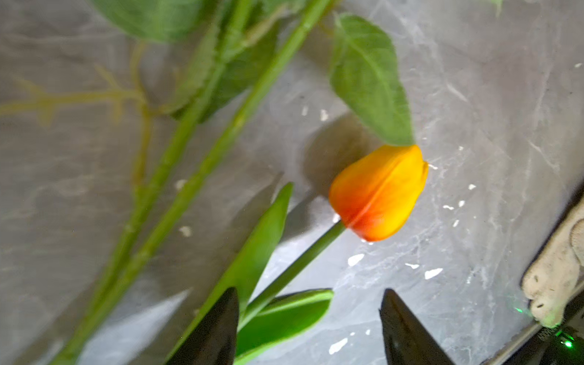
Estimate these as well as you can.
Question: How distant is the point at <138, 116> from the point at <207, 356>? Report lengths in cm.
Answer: Roughly 7.4 centimeters in a straight line.

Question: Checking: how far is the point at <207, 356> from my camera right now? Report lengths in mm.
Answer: 76 millimeters from the camera.

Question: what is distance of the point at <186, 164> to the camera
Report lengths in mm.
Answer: That's 95 millimeters.

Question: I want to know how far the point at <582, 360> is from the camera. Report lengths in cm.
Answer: It's roughly 24.0 centimeters from the lens.

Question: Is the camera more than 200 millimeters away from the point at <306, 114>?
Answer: nope

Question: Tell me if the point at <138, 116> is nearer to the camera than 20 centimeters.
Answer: yep

